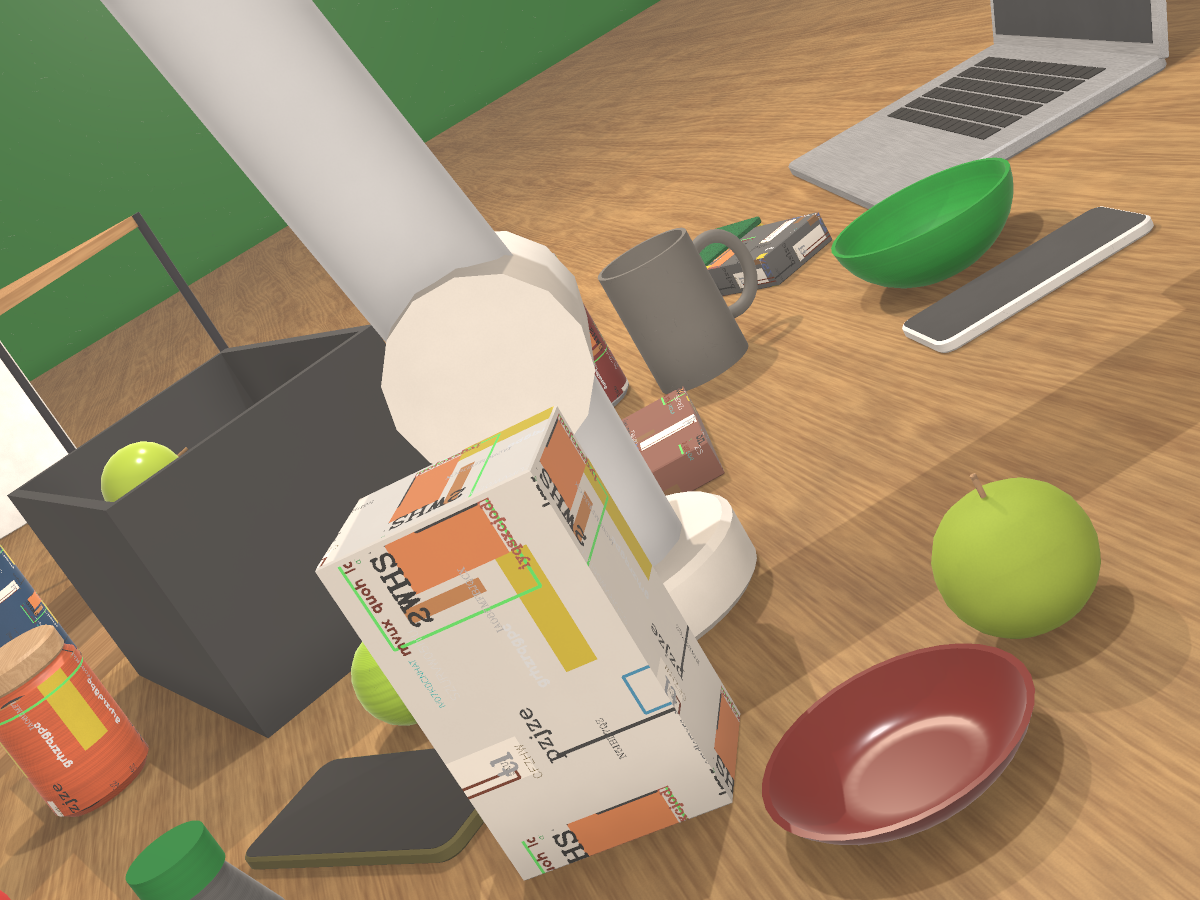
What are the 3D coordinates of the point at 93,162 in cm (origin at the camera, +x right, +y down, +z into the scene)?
(-125.8, -71.4, 389.3)

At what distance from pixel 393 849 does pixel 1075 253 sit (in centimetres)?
52.9

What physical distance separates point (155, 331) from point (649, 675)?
9.883 feet

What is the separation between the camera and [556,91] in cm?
348.2

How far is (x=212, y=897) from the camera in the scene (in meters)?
0.516

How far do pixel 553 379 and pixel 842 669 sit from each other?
18.6cm

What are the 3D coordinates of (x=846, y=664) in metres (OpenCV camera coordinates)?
(0.106, 0.092, 0.673)

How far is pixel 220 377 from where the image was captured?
1230mm

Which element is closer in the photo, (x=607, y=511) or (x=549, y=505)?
(x=549, y=505)

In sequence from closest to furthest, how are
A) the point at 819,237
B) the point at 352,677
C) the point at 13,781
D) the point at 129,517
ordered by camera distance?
the point at 352,677 → the point at 129,517 → the point at 13,781 → the point at 819,237

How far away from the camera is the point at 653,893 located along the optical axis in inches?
23.58

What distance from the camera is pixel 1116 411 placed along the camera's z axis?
2.458ft

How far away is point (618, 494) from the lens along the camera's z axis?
2.523ft

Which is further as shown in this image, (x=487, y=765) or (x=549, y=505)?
(x=487, y=765)

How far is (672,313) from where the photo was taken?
43.16 inches

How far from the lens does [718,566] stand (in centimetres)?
76.9

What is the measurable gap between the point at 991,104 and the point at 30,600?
893 mm
